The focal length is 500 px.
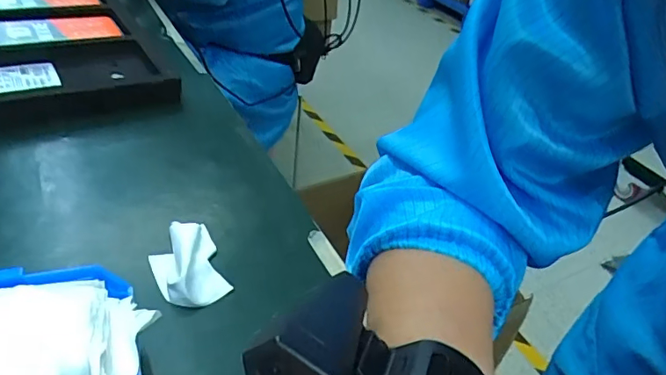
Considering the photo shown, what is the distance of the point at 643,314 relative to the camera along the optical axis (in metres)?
0.45

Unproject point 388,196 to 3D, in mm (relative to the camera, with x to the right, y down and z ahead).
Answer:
(30, 5, 272)

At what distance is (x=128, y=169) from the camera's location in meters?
0.53

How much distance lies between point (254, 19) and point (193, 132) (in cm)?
52.7

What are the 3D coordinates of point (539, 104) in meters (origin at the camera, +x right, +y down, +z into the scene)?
(0.104, -0.042, 0.252)

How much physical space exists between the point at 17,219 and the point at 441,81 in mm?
385

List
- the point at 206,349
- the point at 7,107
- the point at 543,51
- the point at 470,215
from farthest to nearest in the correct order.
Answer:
the point at 7,107
the point at 206,349
the point at 470,215
the point at 543,51

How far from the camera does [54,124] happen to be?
0.57 meters

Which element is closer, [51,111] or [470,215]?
[470,215]

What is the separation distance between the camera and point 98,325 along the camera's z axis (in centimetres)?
30.0

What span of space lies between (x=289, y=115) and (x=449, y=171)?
0.98 metres

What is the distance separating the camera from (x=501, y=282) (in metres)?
0.26

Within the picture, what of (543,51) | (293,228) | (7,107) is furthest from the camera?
(7,107)

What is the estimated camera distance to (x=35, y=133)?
557 mm

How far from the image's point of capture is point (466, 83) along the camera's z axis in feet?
0.87

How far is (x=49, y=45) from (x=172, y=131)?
0.26m

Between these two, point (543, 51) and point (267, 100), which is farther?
point (267, 100)

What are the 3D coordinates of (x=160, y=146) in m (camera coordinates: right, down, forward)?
(-0.193, -0.046, 0.560)

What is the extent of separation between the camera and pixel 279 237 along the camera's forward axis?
1.556 ft

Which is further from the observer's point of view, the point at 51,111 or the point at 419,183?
the point at 51,111

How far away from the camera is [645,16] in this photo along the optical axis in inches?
8.11

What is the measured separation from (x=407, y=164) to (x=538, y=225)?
77 mm

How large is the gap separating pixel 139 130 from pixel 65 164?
92 mm
